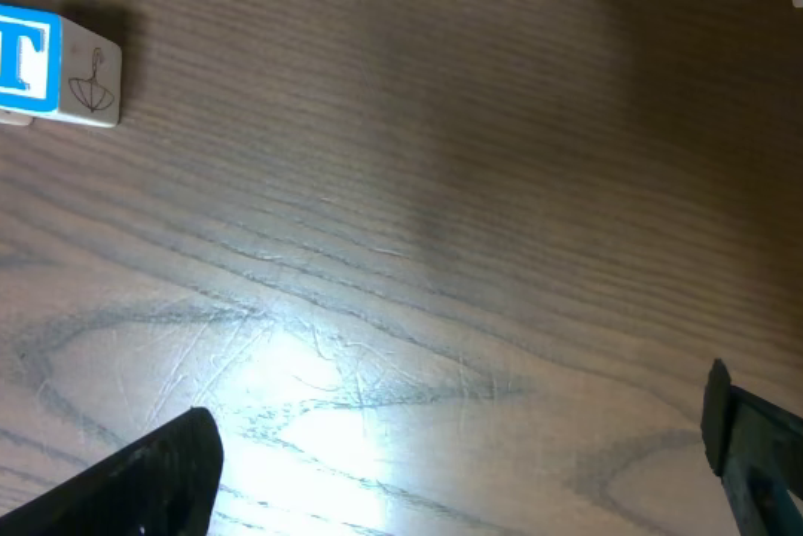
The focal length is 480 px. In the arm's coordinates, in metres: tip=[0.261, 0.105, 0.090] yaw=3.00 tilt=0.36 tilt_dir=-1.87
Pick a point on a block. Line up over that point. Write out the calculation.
Block: pixel (51, 66)
Spot straight below the gripper: (438, 333)
Gap right in the picture ≈ -0.120 m
Gap up in the picture ≈ 0.091 m
Picture right, in the arm's axes = (cos(yaw), sin(yaw)) = (cos(3.00), sin(3.00)) = (-0.990, 0.141)
Picture up, in the arm's axes = (-sin(yaw), cos(yaw)) = (-0.141, -0.990)
Move = gap right · picture right + gap up · picture up = -0.120 · (-0.990, 0.141) + 0.091 · (-0.141, -0.990) = (0.106, -0.107) m
New position = tip + move = (0.261, 0.105) + (0.106, -0.107) = (0.367, -0.002) m
Length of the move = √(0.106² + (-0.107)²) = 0.151 m
Lined up before moving (within 0.02 m)? 0.151 ≥ 0.02, so no
